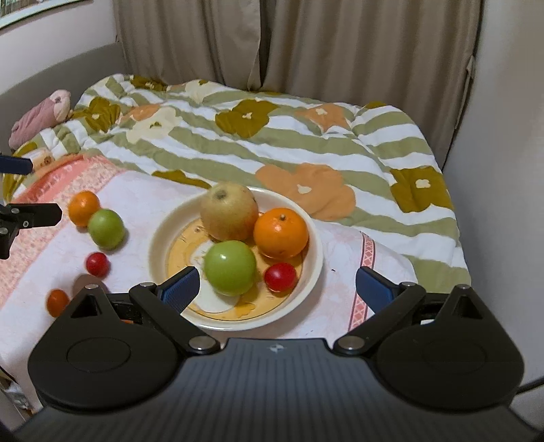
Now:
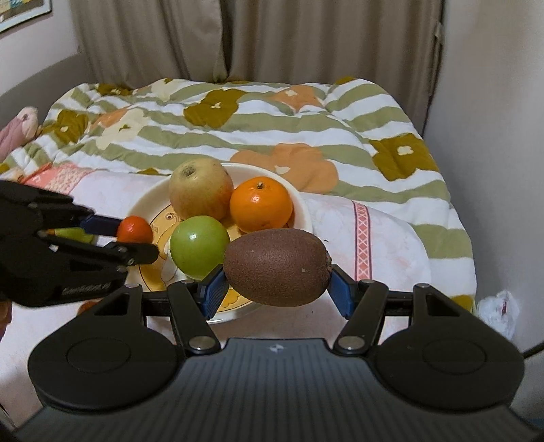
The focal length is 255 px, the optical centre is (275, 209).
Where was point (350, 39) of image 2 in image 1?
[384, 64]
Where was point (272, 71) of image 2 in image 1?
[305, 86]
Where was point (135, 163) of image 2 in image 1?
[164, 162]
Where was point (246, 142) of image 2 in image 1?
[272, 157]
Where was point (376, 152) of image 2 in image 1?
[395, 182]
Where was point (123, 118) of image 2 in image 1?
[155, 115]
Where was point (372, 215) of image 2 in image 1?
[377, 251]
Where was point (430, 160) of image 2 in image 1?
[446, 196]
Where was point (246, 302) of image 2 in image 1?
[258, 315]
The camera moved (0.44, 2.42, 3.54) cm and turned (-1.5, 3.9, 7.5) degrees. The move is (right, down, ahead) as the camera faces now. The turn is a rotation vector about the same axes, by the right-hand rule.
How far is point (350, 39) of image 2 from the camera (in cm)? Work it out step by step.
Match in image 1: (384, 64)
Lens distortion: too large to triangulate
Estimated depth ≈ 98.5 cm
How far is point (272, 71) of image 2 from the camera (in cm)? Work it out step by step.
Match in image 1: (305, 86)
Lens distortion: too large to triangulate
Estimated depth ≈ 117.5 cm
